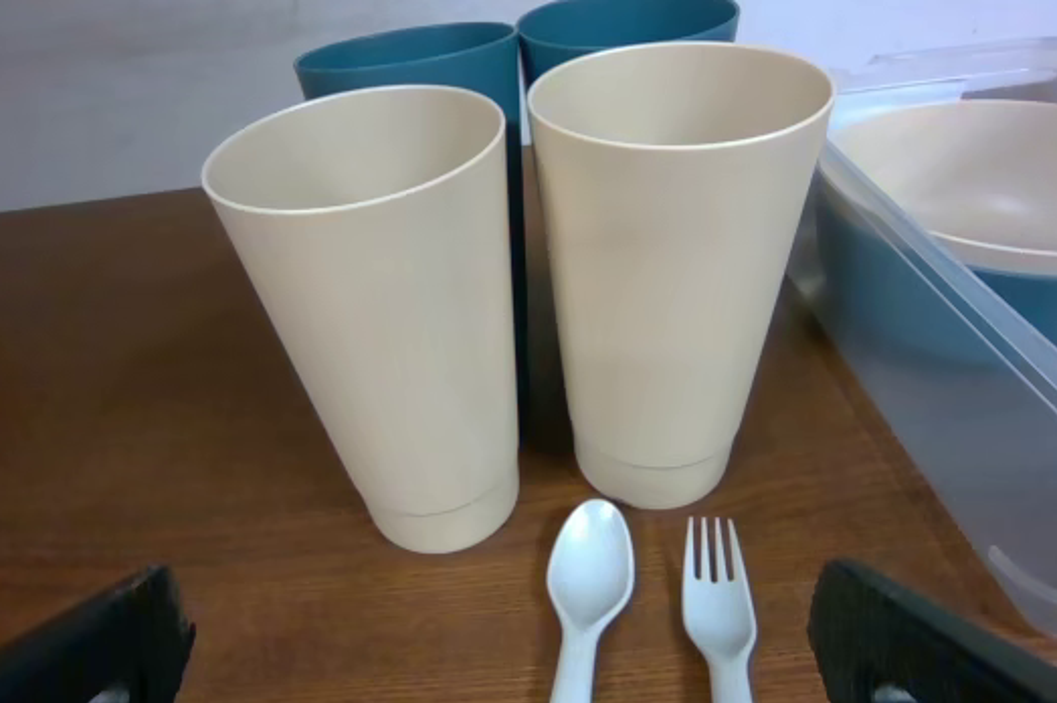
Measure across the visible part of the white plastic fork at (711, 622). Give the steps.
Real size ≈ 2.4 cm
Opposite edges: (686, 622), (754, 622)
Apparent size = 754 - 686 = 68 px
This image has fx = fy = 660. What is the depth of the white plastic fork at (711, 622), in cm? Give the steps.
Distance from the camera = focal length × real size / apparent size = 660 × 2.4 / 68 = 23.3 cm
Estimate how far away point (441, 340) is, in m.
0.199
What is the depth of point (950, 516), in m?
0.265
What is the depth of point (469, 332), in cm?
20.4
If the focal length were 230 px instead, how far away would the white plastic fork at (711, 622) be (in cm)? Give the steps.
Distance from the camera = focal length × real size / apparent size = 230 × 2.4 / 68 = 8.1 cm
